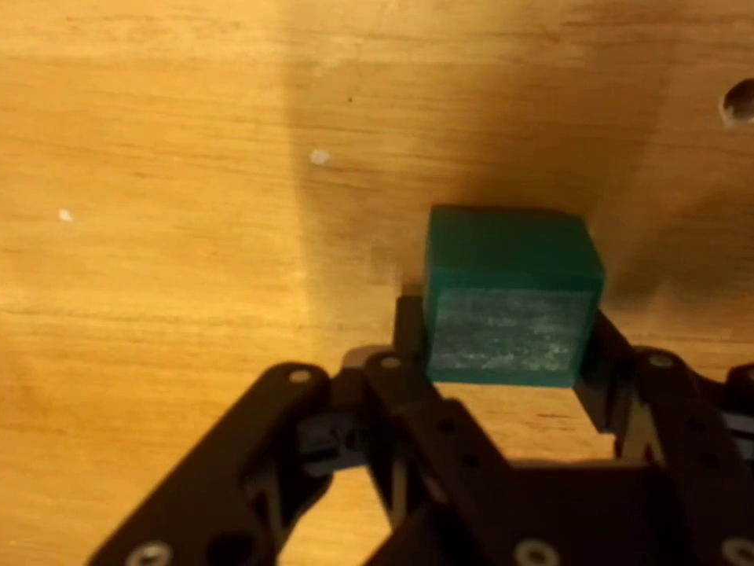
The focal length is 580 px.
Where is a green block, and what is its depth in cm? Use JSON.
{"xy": [515, 272], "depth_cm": 13.1}
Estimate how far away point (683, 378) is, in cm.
11.9
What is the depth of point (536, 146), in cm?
14.3
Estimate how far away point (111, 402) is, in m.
0.221
